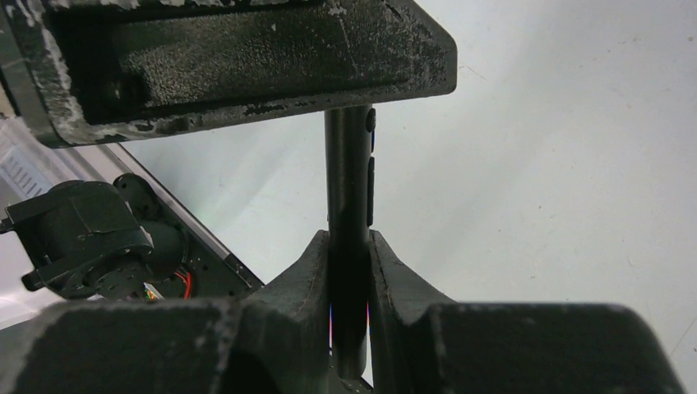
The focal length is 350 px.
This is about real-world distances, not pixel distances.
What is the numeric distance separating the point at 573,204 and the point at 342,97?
13.02 inches

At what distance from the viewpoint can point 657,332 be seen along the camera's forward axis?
1.007 feet

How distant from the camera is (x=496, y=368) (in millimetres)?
30

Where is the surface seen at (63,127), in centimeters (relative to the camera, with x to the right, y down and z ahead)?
(-5.2, -1.3, 6.3)

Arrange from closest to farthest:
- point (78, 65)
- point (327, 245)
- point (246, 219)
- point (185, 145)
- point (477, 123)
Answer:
1. point (78, 65)
2. point (327, 245)
3. point (477, 123)
4. point (246, 219)
5. point (185, 145)

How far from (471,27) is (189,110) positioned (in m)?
0.38

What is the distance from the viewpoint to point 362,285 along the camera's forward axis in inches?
4.38

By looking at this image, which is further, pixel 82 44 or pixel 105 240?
pixel 105 240

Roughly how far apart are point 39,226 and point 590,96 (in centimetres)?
48.4

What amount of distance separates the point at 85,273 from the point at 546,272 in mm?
380

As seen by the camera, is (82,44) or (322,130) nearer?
(82,44)

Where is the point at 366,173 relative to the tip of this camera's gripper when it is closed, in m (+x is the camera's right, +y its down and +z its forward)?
(0.005, -0.024, -0.049)

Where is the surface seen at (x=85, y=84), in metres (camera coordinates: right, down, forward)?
(-0.049, -0.021, 0.065)

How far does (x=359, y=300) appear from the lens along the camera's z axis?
112 mm

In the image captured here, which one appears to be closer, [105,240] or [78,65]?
[78,65]

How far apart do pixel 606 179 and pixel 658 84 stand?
10.6 centimetres

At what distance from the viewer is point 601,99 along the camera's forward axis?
34.3 cm

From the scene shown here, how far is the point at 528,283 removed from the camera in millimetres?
329

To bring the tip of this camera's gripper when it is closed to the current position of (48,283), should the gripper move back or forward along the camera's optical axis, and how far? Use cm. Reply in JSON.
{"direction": "forward", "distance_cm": 8.4}

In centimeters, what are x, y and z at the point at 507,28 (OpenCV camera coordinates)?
(16.4, -17.9, 36.8)

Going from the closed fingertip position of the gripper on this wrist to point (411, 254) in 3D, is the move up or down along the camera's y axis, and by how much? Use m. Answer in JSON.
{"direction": "down", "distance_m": 0.038}

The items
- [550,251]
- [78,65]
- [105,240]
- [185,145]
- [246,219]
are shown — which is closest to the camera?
[78,65]

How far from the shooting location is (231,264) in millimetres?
375

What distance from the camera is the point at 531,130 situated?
34.9 cm

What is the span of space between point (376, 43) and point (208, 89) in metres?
0.04

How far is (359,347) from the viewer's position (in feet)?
0.38

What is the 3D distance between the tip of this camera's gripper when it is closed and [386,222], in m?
0.21
